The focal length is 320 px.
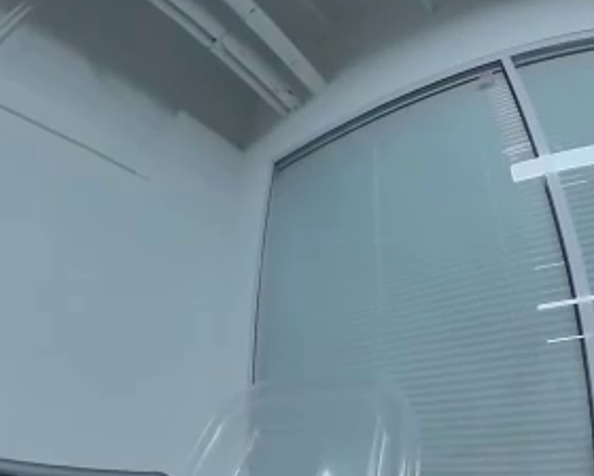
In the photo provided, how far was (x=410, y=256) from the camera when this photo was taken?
893 millimetres

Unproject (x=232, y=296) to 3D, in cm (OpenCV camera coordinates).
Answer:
(-26.9, 22.8, 136.0)

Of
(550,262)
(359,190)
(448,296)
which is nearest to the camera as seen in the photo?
(550,262)

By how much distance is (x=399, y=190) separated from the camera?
1.037 metres

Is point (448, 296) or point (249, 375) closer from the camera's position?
point (448, 296)

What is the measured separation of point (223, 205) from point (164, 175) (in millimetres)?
306

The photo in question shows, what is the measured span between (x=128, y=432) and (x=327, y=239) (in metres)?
0.944

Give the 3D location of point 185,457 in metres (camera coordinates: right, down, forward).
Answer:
(-0.465, 0.752, 1.029)

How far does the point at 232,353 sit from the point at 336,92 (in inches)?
47.96

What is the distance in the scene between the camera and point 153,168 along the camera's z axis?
1448 mm

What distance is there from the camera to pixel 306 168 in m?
1.442

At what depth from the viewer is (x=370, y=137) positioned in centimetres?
126.5

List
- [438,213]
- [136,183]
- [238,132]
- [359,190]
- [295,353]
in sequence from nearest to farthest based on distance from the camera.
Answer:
[438,213] < [295,353] < [359,190] < [136,183] < [238,132]

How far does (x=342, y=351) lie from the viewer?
903 millimetres

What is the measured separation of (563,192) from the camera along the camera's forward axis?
667mm

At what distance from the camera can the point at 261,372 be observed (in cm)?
110.1

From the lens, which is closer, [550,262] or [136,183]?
[550,262]

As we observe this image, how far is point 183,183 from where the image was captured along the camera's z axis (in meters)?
1.530

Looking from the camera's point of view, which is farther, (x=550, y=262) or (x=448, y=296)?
(x=448, y=296)

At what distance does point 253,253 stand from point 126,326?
548 millimetres

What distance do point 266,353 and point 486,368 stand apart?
77.1 cm

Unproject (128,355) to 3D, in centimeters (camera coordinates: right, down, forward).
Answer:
(-60.5, 36.1, 108.1)

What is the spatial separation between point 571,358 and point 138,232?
1.463 m
